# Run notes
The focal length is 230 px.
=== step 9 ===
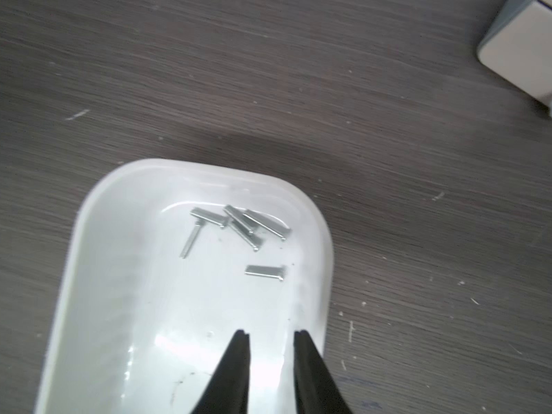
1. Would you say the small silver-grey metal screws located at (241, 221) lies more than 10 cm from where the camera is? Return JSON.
{"answer": true}
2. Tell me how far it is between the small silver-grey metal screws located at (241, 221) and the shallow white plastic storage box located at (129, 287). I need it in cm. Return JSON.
{"answer_cm": 10.2}
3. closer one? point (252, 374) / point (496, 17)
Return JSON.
{"answer": "point (252, 374)"}
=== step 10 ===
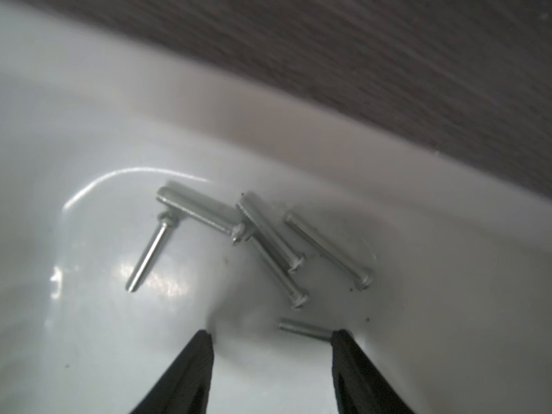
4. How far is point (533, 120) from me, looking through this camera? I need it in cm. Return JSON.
{"answer_cm": 9.4}
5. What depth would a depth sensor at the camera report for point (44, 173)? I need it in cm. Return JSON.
{"answer_cm": 7.8}
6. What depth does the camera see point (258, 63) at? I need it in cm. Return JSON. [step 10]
{"answer_cm": 8.1}
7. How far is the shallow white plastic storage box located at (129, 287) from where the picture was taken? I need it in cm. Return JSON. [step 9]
{"answer_cm": 18.7}
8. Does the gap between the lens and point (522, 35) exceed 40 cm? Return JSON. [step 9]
{"answer": false}
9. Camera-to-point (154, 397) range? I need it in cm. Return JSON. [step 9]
{"answer_cm": 18.9}
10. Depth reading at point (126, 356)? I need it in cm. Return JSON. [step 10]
{"answer_cm": 9.6}
